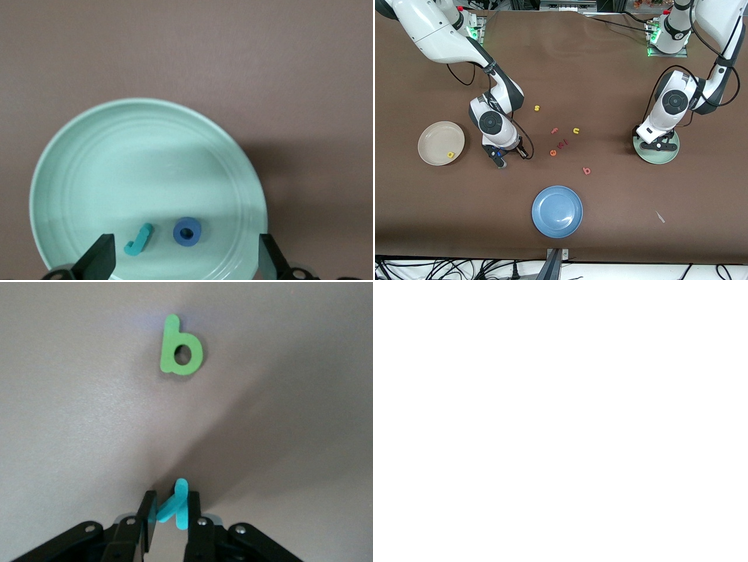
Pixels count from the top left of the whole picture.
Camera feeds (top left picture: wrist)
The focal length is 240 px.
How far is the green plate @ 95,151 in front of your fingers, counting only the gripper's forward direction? 2.0 in
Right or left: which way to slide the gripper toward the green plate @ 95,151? Left
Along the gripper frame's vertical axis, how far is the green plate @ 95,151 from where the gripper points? Up by 2.2 in
